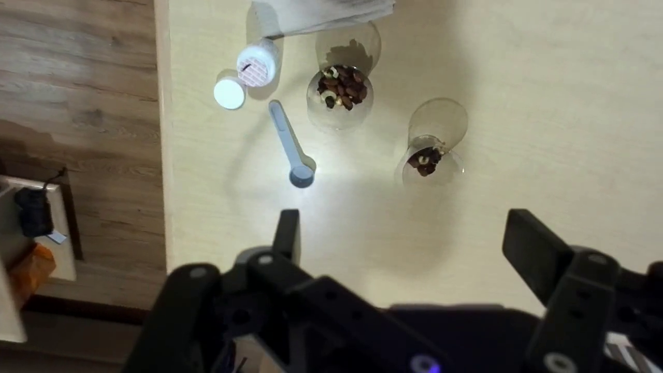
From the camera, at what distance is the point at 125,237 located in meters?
1.70

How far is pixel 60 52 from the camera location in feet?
4.22

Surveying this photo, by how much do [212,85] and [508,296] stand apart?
0.68m

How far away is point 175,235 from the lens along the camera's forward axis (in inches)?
27.86

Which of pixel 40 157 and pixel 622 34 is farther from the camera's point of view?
pixel 40 157

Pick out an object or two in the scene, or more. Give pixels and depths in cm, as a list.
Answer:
- spoon (286, 135): 58.7 cm

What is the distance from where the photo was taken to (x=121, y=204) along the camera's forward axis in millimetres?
1611

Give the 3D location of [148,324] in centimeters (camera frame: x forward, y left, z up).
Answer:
(8.8, 4.3, -3.2)

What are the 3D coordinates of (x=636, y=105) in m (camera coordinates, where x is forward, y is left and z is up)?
(0.561, -0.446, 0.121)

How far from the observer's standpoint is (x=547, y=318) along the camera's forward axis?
0.274 feet

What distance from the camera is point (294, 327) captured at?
0.314ft

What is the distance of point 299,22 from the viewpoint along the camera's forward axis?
0.49 meters

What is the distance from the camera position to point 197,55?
53.7 cm

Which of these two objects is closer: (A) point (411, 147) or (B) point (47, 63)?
(A) point (411, 147)

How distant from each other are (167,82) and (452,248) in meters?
0.56

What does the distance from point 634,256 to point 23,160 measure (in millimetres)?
1966

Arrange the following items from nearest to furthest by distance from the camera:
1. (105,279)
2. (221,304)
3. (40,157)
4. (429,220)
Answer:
(221,304), (429,220), (40,157), (105,279)

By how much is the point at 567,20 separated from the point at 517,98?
11.3 centimetres
